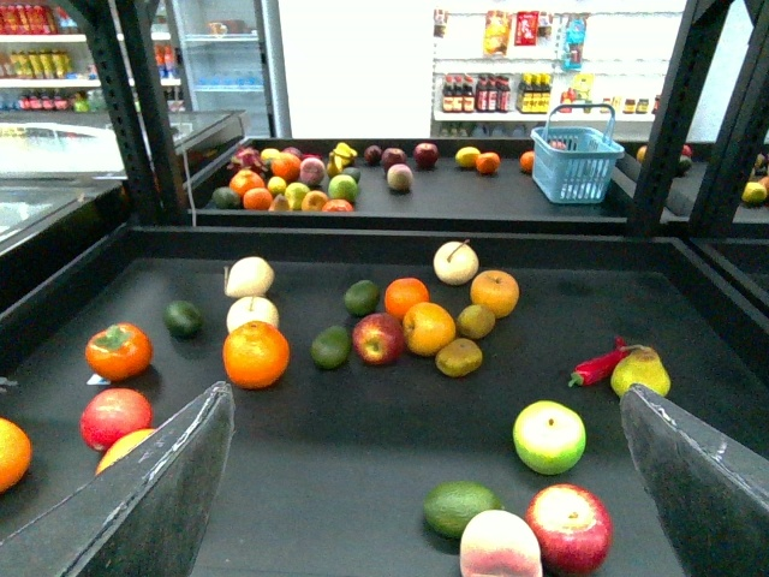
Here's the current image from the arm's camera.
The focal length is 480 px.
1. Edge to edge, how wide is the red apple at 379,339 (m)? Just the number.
0.078
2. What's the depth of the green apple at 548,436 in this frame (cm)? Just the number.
56.1
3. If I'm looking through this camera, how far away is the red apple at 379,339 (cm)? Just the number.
72.9
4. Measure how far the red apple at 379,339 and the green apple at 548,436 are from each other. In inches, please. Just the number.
11.0
